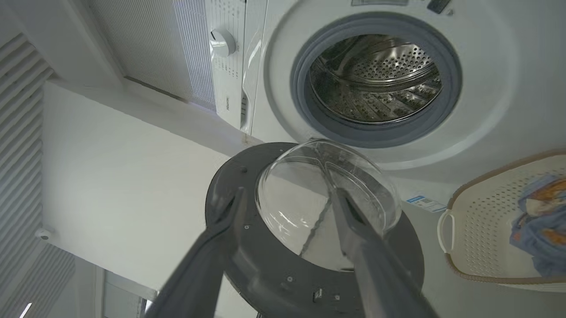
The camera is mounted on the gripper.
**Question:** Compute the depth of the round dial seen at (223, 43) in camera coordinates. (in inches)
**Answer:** 18.5in

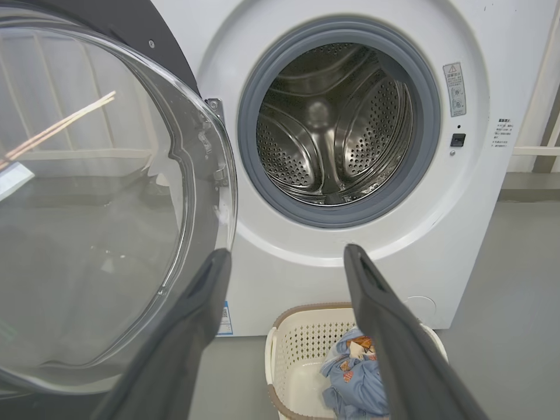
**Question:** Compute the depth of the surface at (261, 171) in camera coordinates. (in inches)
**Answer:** 18.5in

